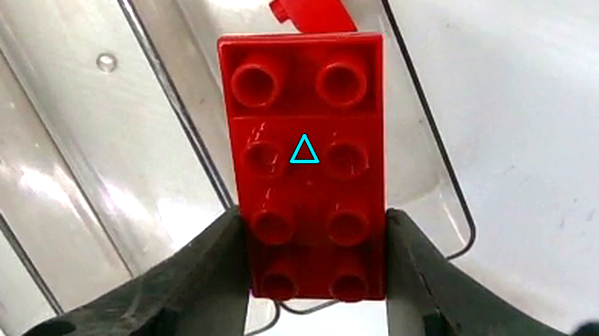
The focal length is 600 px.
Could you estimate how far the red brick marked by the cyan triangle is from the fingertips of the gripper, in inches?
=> Distance is 1.0 inches.
